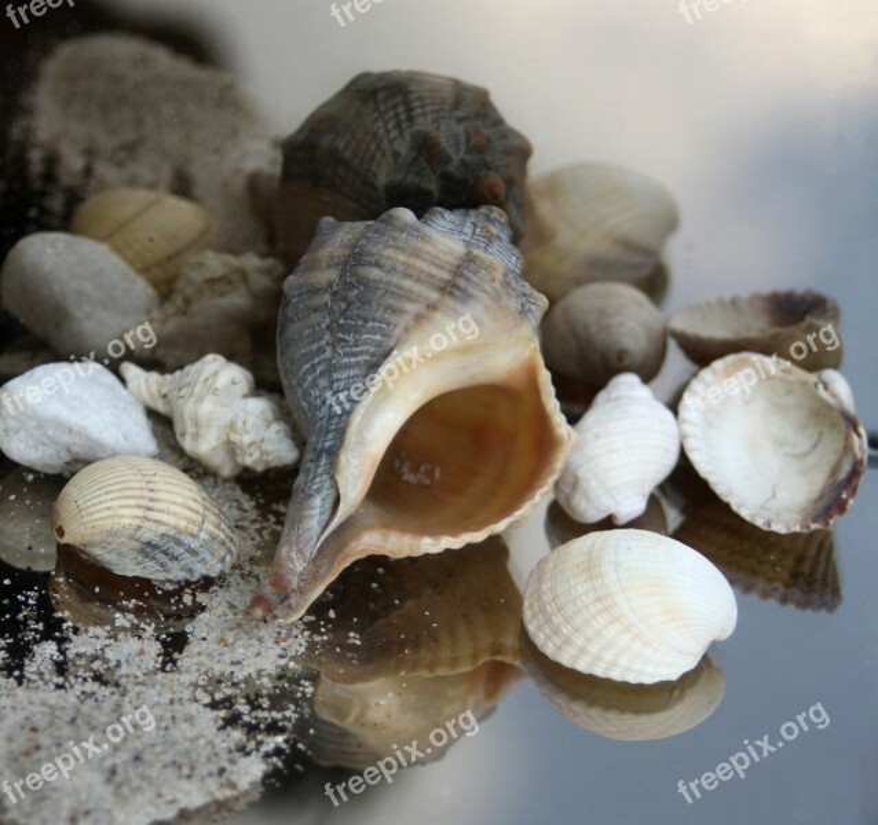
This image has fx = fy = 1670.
Operator: How far from the camera would you say the white scallop shell located at 626,607 is?
Robot: around 0.269 m
Operator: Determine the distance from the white scallop shell located at 626,607 to the beige shell located at 408,398.
Robot: around 0.050 m
Operator: how far point 434,37 from the spiral shell located at 398,154
Robot: around 0.040 m
Operator: Distance of point 19,611 from the lens?
Robot: around 0.277 m
Operator: Judge whether the spiral shell located at 398,154 lies more than 0.64 m away from the camera.
Robot: no
